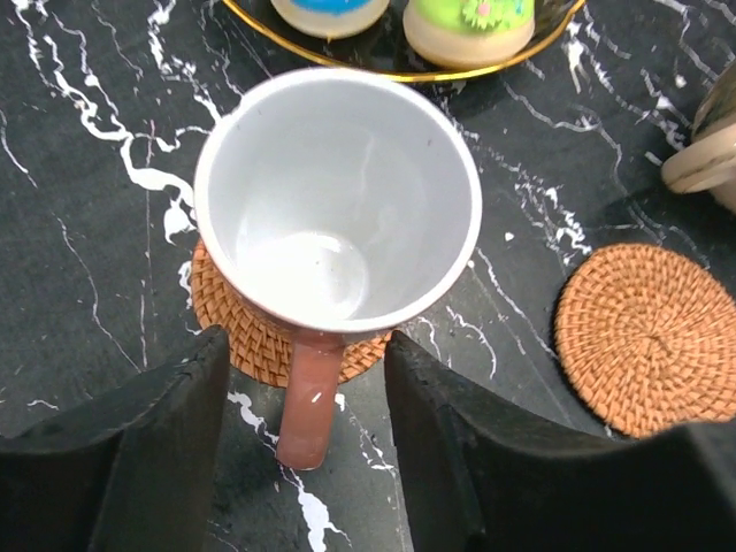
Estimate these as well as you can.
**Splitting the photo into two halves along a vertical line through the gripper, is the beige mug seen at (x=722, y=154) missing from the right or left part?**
left

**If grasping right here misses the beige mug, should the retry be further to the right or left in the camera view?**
right

